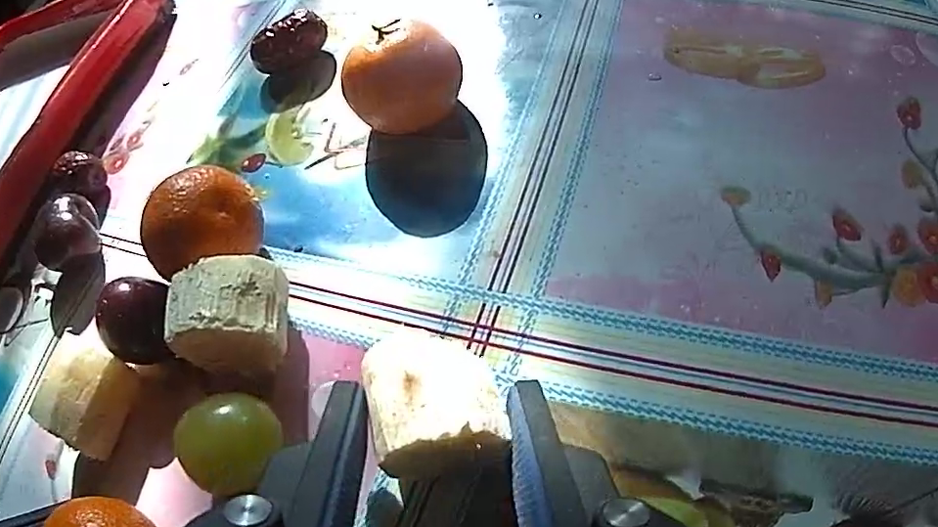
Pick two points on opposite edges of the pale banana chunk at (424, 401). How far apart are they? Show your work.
Physical size ≈ 2.5 cm
Edges: (370, 415), (494, 384)
Size in the image = √((494 − 370)² + (415 − 384)²) = 128 px
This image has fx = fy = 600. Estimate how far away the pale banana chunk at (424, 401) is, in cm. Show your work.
Depth = focal length × physical size / size in the image = 600 × 2.5 / 128 = 11.7 cm
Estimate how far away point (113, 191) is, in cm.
22.0
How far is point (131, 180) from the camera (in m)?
0.220
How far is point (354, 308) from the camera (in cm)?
15.6
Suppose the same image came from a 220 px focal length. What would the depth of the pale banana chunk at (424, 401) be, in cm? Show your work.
Depth = focal length × physical size / size in the image = 220 × 2.5 / 128 = 4.3 cm
